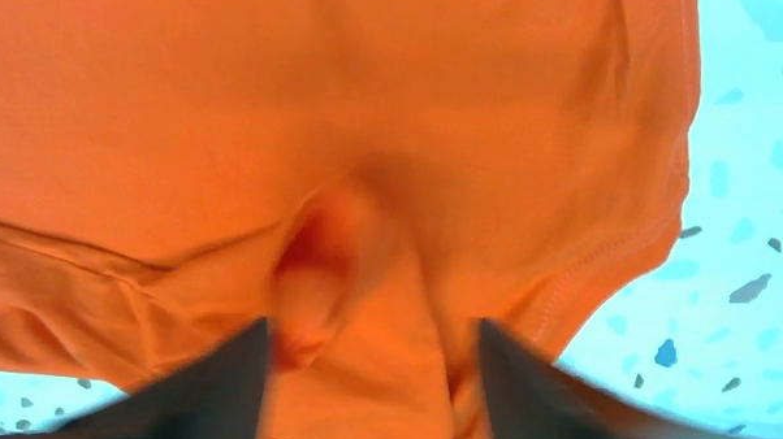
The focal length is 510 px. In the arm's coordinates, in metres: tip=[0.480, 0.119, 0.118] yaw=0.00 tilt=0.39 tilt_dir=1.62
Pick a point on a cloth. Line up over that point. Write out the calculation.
Cloth: pixel (373, 148)
Where the gripper would land: (379, 199)
Error right in the image ≈ -0.003 m
Error up in the image ≈ 0.024 m
Image right, in the arm's axes = (cos(yaw), sin(yaw)) = (cos(0.00), sin(0.00)) = (1.000, 0.000)
Image up, in the arm's axes = (-sin(yaw), cos(yaw)) = (0.000, 1.000)
Move = error right × image right + error up × image up = -0.003 × (1.000, 0.000) + 0.024 × (0.000, 1.000) = (-0.003, 0.024) m
Goal = tip + move = (0.480, 0.119) + (-0.003, 0.024) = (0.477, 0.143) m
Distance to move = √((-0.003)² + 0.024²) = 0.024 m
Lined up already (within 0.02 m)? 0.024 ≥ 0.02, so no
